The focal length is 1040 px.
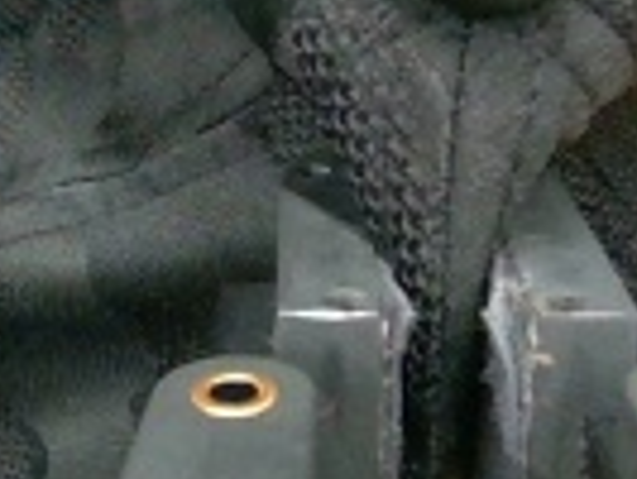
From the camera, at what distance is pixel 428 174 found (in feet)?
0.278

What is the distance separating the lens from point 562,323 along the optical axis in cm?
7.6

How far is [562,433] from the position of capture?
0.255ft

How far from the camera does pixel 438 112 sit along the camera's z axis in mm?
85

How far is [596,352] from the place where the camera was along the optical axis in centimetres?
7.7

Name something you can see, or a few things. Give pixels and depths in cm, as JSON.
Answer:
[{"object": "cap", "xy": [462, 45], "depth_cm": 8.6}]

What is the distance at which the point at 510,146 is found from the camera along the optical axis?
0.280ft
